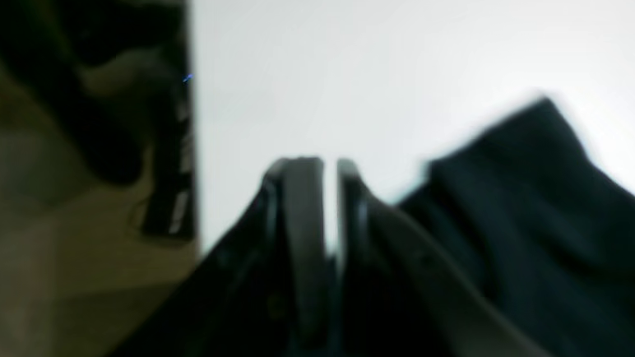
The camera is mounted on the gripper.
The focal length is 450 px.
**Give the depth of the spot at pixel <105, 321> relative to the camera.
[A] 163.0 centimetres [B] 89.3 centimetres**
[B]

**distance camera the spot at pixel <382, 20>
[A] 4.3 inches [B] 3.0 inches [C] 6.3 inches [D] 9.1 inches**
[D]

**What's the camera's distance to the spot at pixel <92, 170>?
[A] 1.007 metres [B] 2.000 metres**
[A]

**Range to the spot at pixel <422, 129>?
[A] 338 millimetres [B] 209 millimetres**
[B]

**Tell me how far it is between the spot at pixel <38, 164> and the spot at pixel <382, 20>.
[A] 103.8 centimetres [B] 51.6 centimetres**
[A]

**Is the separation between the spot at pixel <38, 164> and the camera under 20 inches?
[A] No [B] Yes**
[A]

